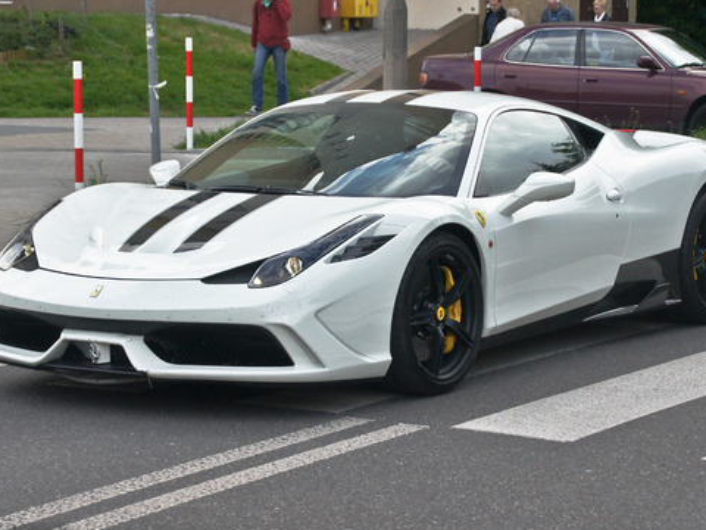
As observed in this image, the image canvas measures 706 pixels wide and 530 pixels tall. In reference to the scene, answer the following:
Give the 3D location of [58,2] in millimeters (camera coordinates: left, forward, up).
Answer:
(6344, 32305, 5648)

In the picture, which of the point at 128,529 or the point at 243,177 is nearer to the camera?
the point at 128,529

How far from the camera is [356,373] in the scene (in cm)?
585

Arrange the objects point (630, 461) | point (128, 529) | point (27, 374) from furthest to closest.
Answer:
point (27, 374) → point (630, 461) → point (128, 529)

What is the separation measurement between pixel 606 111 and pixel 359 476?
12939 mm

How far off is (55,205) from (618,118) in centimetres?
1156

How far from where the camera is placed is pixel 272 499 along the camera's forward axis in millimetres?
4742

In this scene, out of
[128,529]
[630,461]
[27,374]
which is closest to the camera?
[128,529]

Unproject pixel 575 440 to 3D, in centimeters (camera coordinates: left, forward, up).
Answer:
(-81, 549, -64)

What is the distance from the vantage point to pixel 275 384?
19.1 feet

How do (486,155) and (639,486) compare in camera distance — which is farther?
(486,155)

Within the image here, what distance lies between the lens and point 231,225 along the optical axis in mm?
6023

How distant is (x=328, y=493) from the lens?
4811 millimetres

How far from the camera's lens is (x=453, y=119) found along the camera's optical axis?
6933 mm

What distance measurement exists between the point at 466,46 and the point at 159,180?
25.2 m

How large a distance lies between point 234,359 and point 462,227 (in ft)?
3.93

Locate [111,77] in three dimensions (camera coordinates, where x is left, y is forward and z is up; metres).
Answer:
(3.88, 24.13, 3.01)

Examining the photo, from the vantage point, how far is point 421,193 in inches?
254

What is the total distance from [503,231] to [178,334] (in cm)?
164

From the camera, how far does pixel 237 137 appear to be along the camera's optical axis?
735 centimetres

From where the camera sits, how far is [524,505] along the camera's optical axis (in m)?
4.70

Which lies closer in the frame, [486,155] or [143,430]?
[143,430]

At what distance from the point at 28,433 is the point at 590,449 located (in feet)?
6.78
